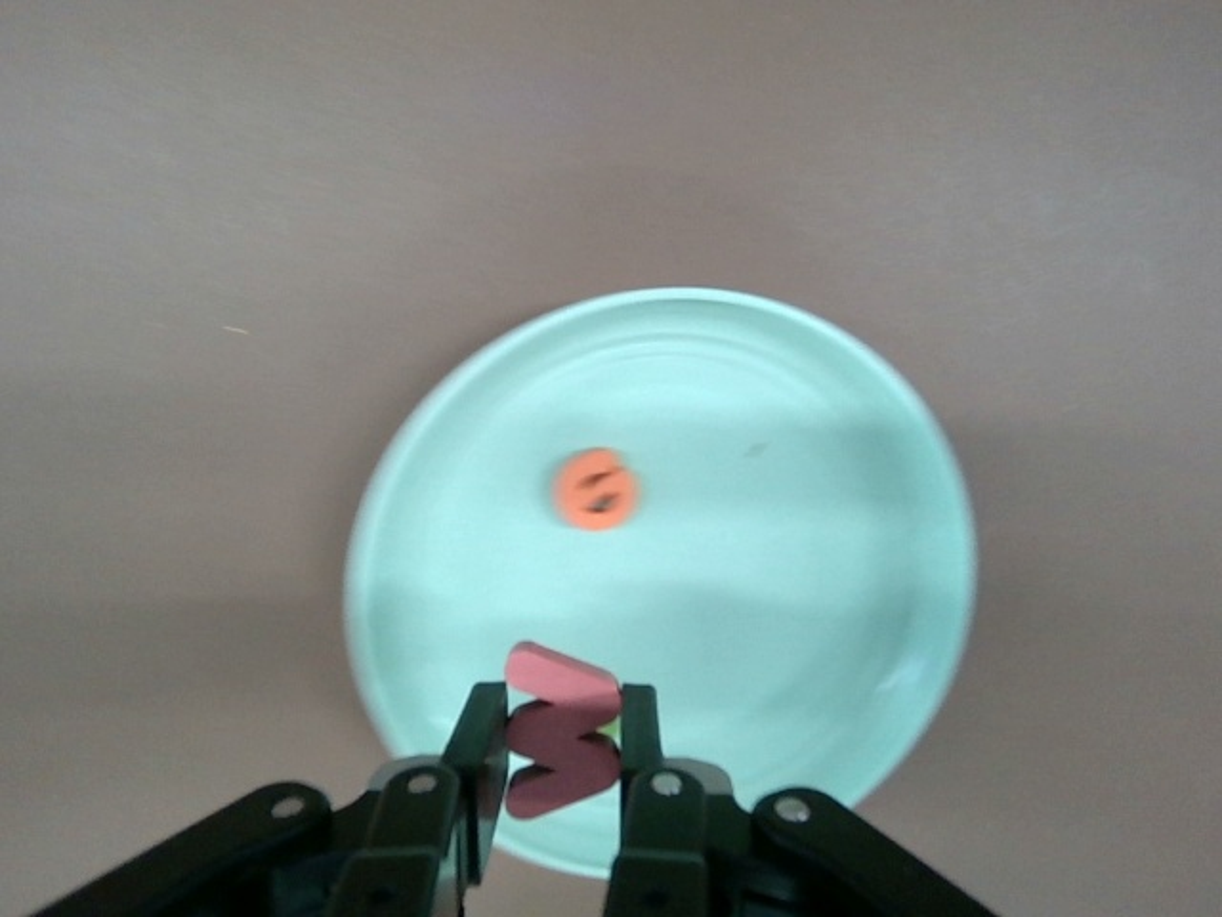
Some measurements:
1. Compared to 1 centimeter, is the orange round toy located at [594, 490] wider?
Yes.
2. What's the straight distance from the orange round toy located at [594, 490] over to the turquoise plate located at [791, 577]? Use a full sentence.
The distance from the orange round toy located at [594, 490] to the turquoise plate located at [791, 577] is 7.7 centimeters.
